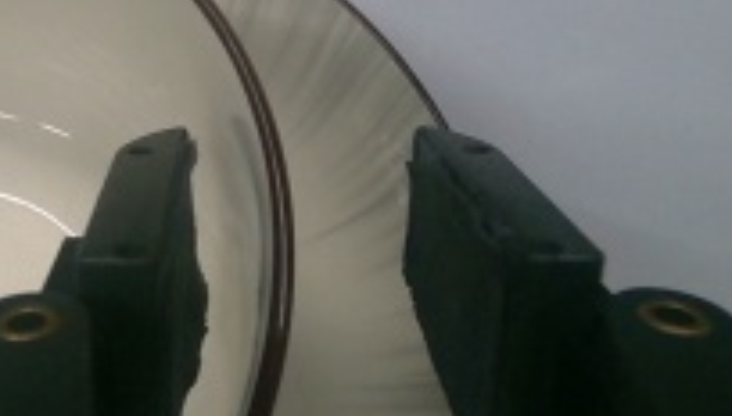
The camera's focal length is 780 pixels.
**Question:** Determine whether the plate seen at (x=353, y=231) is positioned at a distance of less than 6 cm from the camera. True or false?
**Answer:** False

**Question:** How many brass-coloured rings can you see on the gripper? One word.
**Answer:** Two

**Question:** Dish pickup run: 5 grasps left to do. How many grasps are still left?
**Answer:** 5 grasps

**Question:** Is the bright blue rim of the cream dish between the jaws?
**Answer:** The rim is brown, not blue

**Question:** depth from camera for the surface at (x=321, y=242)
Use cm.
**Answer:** Around 13.8 cm

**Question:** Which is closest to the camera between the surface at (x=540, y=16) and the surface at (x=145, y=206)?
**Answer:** The surface at (x=145, y=206)

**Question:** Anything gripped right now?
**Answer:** No, the jaws are open around a dish rim

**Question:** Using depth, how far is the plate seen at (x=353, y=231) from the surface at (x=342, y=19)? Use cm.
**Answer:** Around 3.9 cm

